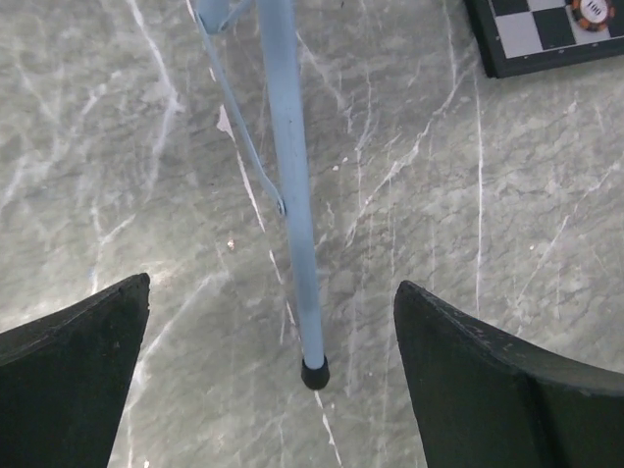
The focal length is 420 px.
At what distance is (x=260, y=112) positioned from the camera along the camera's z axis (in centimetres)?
32.2

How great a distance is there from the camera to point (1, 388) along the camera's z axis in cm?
6.9

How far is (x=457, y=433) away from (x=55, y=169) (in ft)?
0.969

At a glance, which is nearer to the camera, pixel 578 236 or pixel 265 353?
pixel 265 353

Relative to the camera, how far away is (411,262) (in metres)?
0.336

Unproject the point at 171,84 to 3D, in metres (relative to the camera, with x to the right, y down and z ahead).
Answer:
(-0.105, -0.111, 0.308)

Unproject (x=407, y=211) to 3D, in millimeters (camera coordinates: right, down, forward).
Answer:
(75, -18, 341)

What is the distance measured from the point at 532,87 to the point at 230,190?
0.282 meters

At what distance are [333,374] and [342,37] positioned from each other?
10.43 inches

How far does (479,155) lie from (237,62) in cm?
21.1

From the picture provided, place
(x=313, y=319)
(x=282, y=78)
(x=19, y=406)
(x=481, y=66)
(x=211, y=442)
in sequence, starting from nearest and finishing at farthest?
(x=19, y=406) → (x=282, y=78) → (x=313, y=319) → (x=211, y=442) → (x=481, y=66)

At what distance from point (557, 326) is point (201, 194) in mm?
308

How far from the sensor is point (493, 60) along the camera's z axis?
35.2cm

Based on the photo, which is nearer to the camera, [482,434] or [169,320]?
[482,434]

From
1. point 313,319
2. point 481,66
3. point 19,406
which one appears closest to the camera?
point 19,406

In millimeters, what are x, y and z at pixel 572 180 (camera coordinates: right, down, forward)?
(227, -47, 381)

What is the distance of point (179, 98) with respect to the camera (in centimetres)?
30.9

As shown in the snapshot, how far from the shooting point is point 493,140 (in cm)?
36.7

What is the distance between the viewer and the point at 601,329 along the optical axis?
1.214ft

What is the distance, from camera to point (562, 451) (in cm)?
6.3

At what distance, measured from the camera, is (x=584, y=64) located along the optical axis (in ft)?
1.310

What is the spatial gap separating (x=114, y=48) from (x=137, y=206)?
0.119 meters
